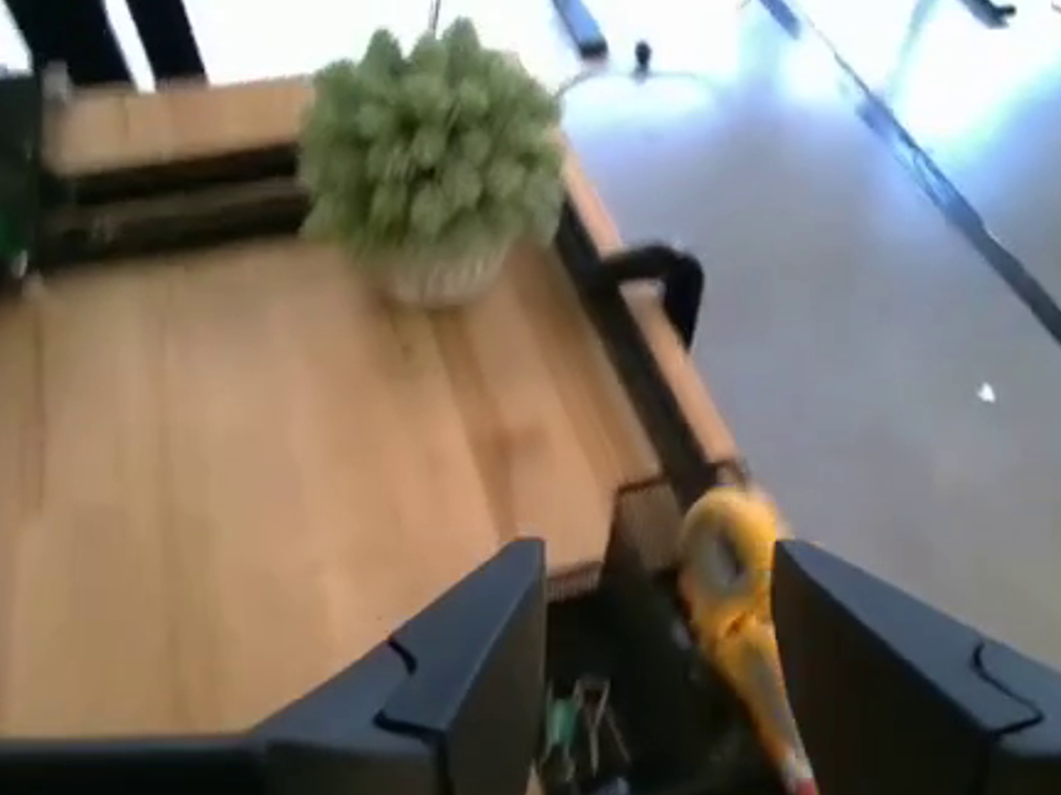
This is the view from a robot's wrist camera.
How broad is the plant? about 13.3 centimetres
